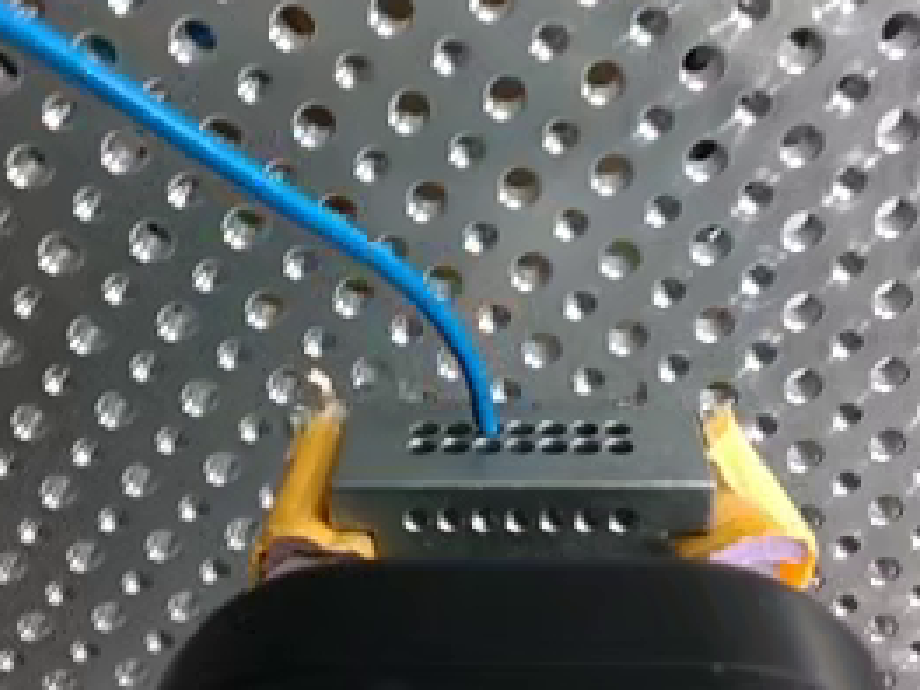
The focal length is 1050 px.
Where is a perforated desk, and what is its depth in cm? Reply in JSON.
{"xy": [886, 201], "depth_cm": 23.6}
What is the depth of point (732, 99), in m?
0.219
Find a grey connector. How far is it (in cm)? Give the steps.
Pixel: (522, 499)
Edge pixels: (334, 481), (708, 481)
Apparent size = 708 - 334 = 374 px
Physical size ~ 4.0 cm
Distance = focal length * physical size / apparent size = 1050 * 4.0 / 374 = 11.2 cm
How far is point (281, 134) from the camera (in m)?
0.219
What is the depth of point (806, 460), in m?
0.263
